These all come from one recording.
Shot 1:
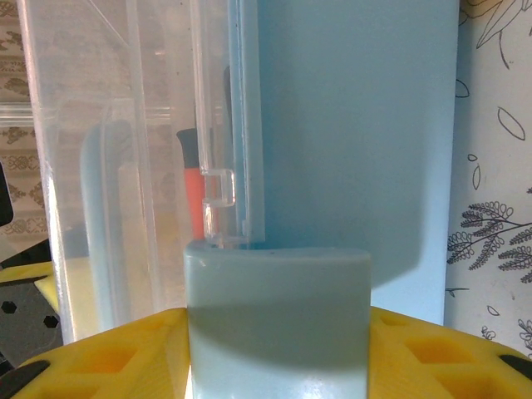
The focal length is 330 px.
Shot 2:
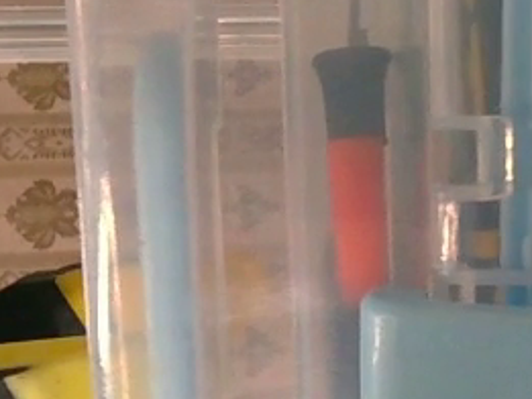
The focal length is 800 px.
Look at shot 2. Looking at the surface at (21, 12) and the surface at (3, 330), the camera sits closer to the surface at (3, 330).
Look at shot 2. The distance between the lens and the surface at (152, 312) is 10.6 cm.
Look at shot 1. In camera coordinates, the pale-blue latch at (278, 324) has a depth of 7.7 cm.
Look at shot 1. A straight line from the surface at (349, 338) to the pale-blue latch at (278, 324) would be 1.7 cm long.
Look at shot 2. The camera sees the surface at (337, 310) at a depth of 10.2 cm.
